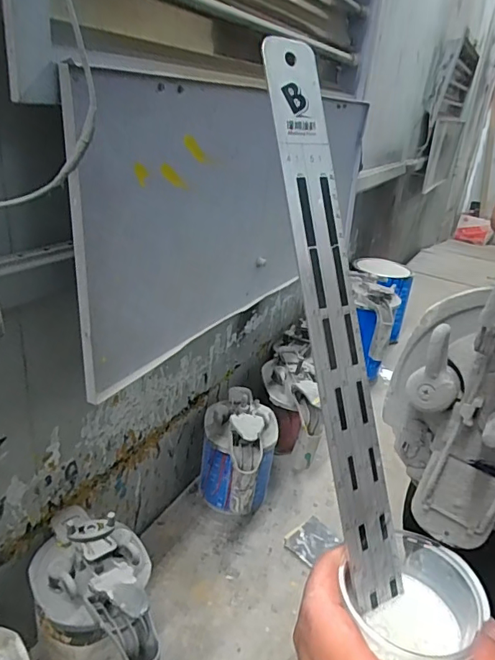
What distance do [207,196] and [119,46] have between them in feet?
0.49

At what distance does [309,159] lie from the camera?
0.24 meters

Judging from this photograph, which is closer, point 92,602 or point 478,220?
point 92,602

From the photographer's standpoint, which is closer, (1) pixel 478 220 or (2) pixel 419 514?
(2) pixel 419 514

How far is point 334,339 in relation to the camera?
9.54 inches

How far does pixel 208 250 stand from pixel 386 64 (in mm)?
783

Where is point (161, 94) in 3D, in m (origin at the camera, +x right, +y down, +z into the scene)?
(-0.068, -0.187, 0.385)

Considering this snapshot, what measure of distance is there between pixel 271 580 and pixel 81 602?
27.1 cm

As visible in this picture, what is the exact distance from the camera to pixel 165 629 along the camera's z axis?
21.97 inches

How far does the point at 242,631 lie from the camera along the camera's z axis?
0.57 meters

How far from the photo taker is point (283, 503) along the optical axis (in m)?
0.75

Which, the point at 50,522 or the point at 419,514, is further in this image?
the point at 50,522

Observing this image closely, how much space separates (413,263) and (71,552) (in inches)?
64.45

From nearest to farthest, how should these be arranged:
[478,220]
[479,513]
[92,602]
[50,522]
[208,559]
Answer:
[479,513] → [92,602] → [50,522] → [208,559] → [478,220]

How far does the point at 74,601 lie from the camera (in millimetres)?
446

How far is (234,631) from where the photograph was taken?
56.9cm

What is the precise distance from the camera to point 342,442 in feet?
0.78

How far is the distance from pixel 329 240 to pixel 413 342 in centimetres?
7.0

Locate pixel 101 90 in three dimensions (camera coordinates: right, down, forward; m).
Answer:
(-0.101, -0.165, 0.334)

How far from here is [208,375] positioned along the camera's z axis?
2.385 feet

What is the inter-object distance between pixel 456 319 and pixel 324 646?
160mm

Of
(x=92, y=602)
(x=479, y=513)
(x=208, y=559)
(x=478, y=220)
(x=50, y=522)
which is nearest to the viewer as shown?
(x=479, y=513)

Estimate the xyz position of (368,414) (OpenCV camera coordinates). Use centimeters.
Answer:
(6.2, 4.3, 25.0)
